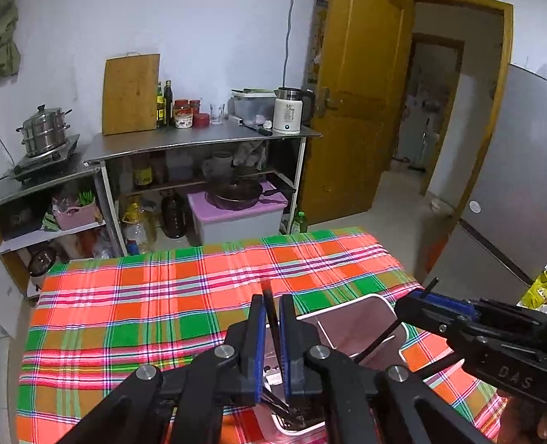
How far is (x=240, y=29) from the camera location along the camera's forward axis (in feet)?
3.933

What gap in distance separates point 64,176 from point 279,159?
4.132 feet

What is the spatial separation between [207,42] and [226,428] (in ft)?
5.355

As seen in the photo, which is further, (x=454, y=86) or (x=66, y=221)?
(x=454, y=86)

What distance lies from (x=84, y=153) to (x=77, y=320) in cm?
102.9

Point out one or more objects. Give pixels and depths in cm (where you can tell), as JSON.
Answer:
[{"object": "grey fridge", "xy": [525, 196]}, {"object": "yellow door", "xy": [360, 93], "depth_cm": 143.3}, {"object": "pink rectangular bin", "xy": [360, 319], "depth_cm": 25.7}, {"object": "black chopstick", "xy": [274, 328]}]

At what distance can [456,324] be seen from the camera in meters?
0.110

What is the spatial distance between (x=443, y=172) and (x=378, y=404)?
3.134 m

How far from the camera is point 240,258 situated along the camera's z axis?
48.5 cm

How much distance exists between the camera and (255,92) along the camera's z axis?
1267 millimetres

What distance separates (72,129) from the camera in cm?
103.3

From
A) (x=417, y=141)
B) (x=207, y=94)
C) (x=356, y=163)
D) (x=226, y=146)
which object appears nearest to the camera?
(x=207, y=94)

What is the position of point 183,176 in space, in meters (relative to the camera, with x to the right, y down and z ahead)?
(-0.530, -0.272, 1.413)

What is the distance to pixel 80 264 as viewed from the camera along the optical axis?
0.404m

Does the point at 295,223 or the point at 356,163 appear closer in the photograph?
the point at 295,223

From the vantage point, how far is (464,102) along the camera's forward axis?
1.917 meters

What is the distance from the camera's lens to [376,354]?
0.784ft

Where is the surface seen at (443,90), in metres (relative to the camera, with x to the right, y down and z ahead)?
(2.334, -1.862, 2.571)
